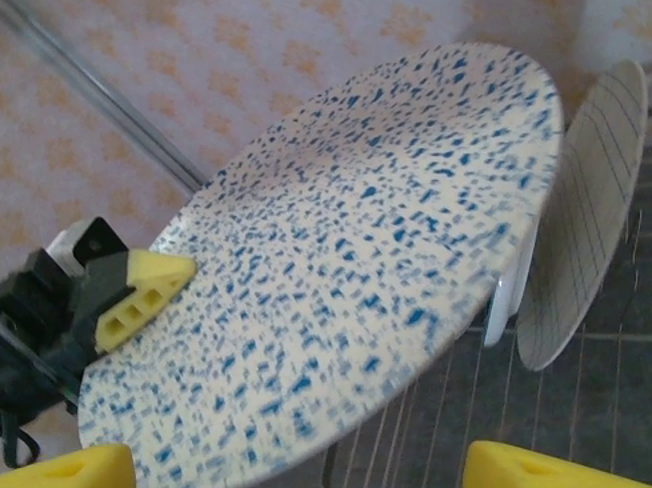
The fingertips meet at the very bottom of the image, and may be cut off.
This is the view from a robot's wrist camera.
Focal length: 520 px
measured fingertip distance to the speckled plate located at x=352, y=239	0.125 meters
